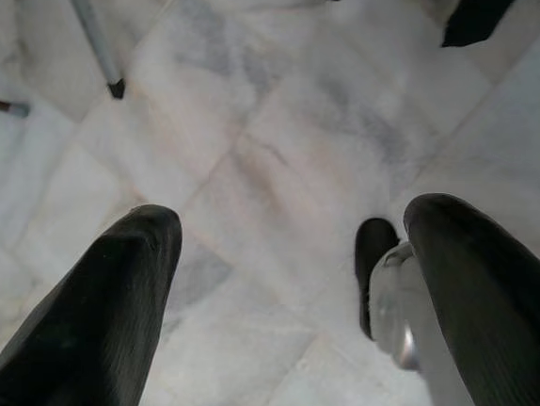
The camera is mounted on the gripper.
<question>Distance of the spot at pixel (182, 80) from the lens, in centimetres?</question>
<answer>67.9</answer>
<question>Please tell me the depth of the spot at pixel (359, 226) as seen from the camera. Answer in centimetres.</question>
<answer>61.0</answer>
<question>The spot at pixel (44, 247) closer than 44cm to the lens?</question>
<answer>no</answer>
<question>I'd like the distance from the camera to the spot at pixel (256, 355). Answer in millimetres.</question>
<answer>641</answer>
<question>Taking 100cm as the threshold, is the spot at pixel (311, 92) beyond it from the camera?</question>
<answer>no</answer>
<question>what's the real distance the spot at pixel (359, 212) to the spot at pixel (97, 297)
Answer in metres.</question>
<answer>0.579</answer>
